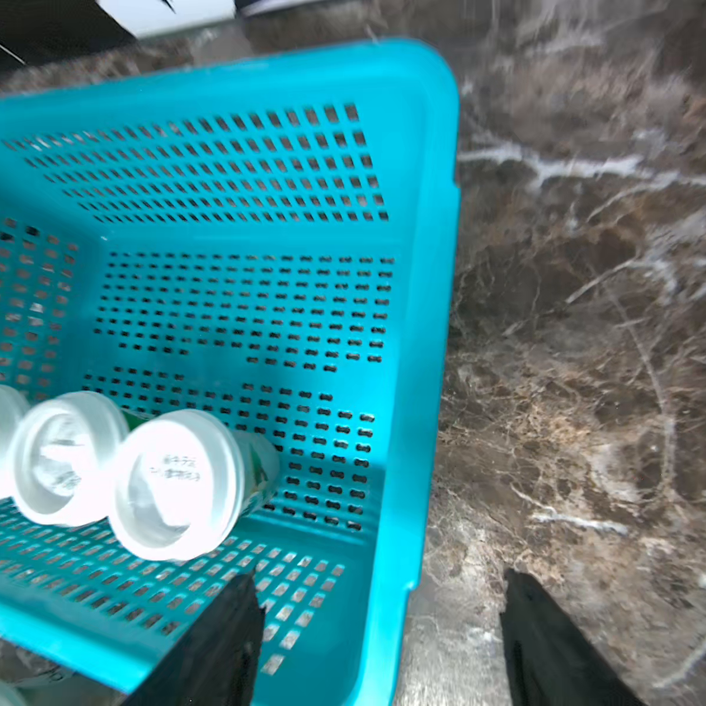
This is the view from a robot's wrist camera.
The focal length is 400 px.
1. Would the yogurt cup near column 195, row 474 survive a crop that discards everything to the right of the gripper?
Yes
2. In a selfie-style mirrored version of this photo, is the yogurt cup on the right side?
Yes
